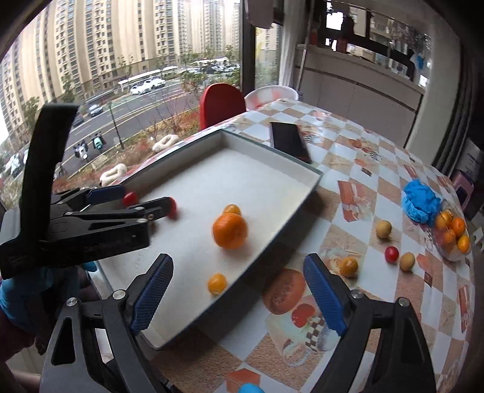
1. To head to the orange at pixel 229,229, should the dark phone at pixel 286,139 move down or up in the image?
Down.
2. right or left: where does the red tomato at pixel 390,253 have to go to get to the orange at pixel 229,229?
Left.
3. Thinking about the dark phone at pixel 286,139, would the red tomato at pixel 390,253 need to go farther away from the camera or closer to the camera to end up in the same spot?
Farther.
4. The red tomato at pixel 390,253 stays where it is. Does the dark phone at pixel 286,139 need to move up or down in the image to get there?
Down.
5. Camera-relative depth: does the orange at pixel 229,229 move closer or farther to get to the dark phone at pixel 286,139?
Farther.
6. The red tomato at pixel 390,253 stays where it is. Does the dark phone at pixel 286,139 need to be moved left or right to reach it?
Right.
